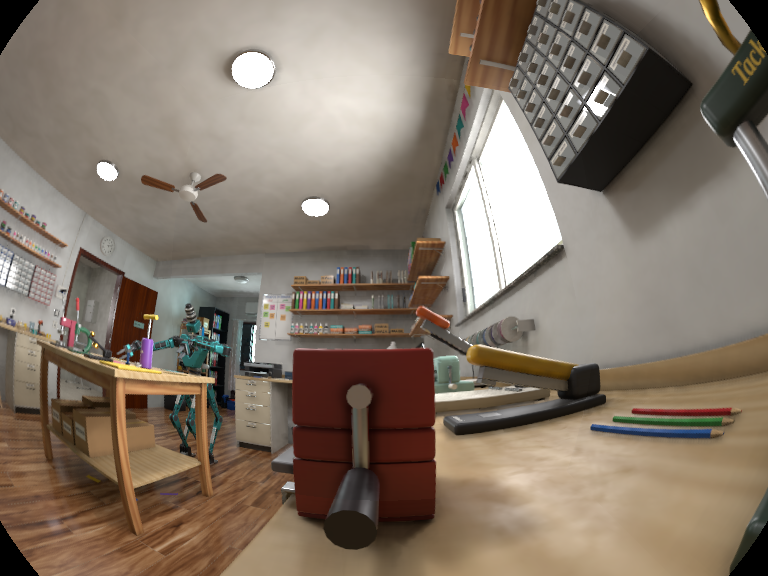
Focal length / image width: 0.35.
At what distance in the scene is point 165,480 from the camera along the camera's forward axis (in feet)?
3.755

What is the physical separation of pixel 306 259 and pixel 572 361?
11.575 feet

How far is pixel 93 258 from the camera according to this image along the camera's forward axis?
2.225m

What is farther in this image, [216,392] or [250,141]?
[216,392]

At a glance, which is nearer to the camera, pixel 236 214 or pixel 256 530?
pixel 256 530

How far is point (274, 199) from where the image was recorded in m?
2.529

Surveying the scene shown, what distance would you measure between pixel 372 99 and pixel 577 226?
5.109ft

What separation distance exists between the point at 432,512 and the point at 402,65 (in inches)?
73.36

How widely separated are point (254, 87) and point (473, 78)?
1.390 metres

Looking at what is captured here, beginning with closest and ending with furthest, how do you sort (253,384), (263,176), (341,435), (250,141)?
(341,435)
(250,141)
(263,176)
(253,384)

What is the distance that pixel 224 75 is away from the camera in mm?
1143

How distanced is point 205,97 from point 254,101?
1.251 feet

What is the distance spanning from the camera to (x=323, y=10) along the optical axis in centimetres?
86.4

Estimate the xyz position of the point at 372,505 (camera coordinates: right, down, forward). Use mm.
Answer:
(-4, 79, 76)

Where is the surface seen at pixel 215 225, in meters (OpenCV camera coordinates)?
(-2.108, -0.782, 2.875)

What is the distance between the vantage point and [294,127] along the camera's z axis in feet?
5.550

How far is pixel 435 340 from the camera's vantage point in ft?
8.516

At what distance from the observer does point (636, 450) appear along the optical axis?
12.2 centimetres

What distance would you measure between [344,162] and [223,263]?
2.744m

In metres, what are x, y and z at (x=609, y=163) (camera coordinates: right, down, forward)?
(0.456, -0.252, 0.372)

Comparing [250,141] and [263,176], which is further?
[263,176]

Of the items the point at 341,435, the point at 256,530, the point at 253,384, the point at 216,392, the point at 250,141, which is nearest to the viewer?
the point at 341,435

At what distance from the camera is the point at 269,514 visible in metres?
1.141
